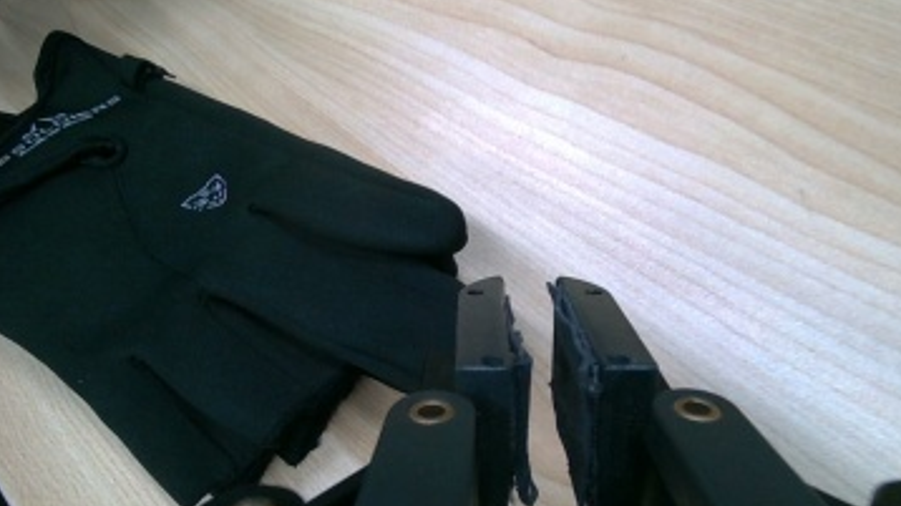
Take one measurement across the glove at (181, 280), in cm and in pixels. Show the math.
Physical size ≈ 10.6 cm
Opposite edges: (114, 428), (255, 119)
Apparent size = √((255 − 114)² + (428 − 119)²) = 340 px
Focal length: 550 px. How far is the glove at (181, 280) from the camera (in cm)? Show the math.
Depth = focal length × physical size ÷ apparent size = 550 × 10.6 ÷ 340 = 17.1 cm
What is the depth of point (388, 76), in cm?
20.8
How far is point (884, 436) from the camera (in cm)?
13.2
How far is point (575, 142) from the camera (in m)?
0.181
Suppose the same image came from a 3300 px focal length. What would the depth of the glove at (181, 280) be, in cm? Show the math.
Depth = focal length × physical size ÷ apparent size = 3300 × 10.6 ÷ 340 = 102.9 cm
